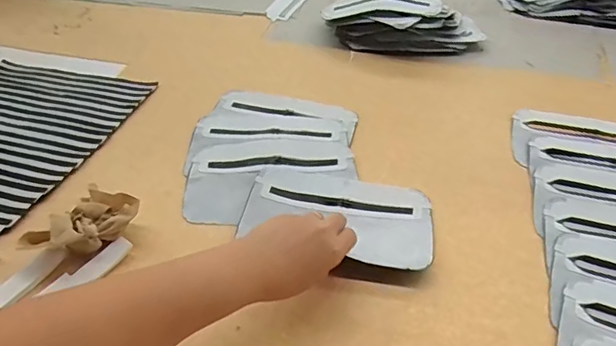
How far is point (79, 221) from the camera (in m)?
0.463
